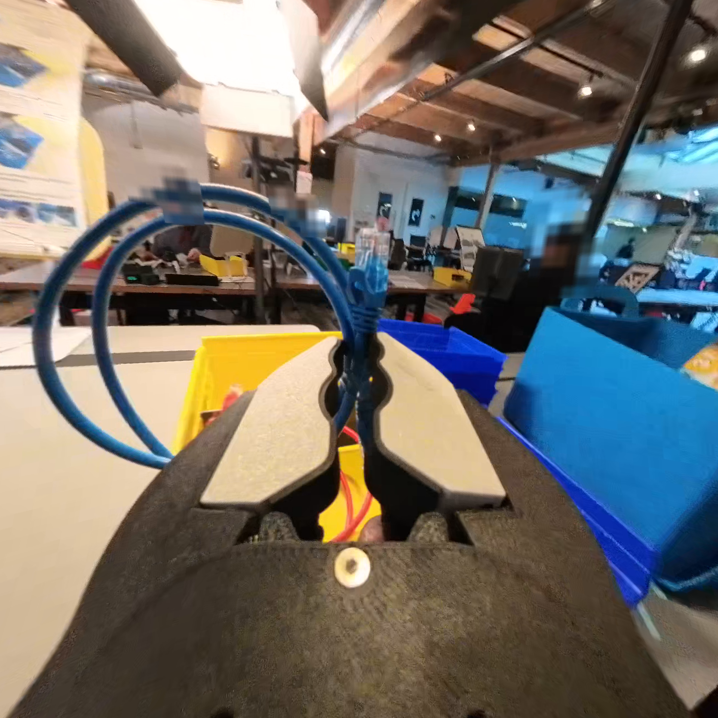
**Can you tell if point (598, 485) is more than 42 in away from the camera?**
No.

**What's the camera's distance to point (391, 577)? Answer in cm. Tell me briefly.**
Point (391, 577) is at a depth of 4.9 cm.

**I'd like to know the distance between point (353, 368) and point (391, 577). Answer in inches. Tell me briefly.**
The distance from point (353, 368) to point (391, 577) is 3.5 in.

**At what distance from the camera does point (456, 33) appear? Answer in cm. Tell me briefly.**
Measured from the camera, point (456, 33) is 250.8 cm away.

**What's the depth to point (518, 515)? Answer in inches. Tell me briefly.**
The distance between the lens and point (518, 515) is 2.4 in.

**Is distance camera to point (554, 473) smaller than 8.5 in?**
No.

